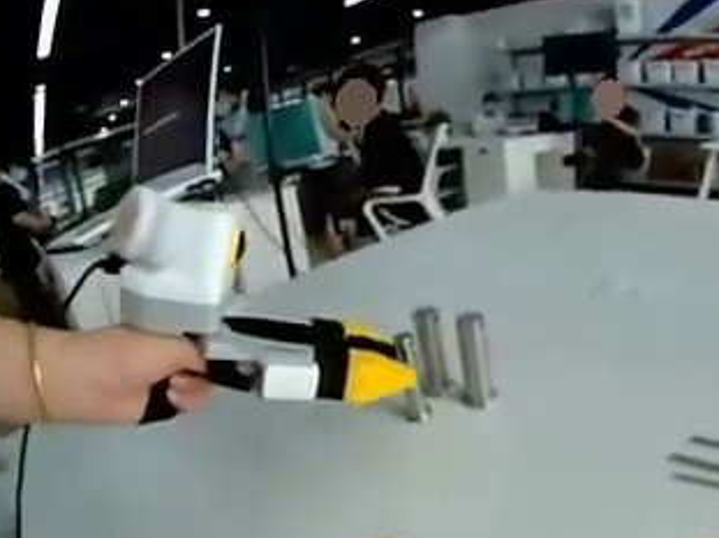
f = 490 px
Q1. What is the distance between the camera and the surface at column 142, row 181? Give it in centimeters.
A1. approximately 93.3 cm

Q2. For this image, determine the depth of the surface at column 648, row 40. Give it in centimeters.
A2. approximately 449.7 cm

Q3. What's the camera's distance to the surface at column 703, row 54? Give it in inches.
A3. approximately 158.1 in

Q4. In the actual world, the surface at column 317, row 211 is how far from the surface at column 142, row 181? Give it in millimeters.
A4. approximately 1666 mm

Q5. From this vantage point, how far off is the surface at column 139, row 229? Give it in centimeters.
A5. approximately 23.3 cm

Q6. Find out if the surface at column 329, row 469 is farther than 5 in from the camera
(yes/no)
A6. yes

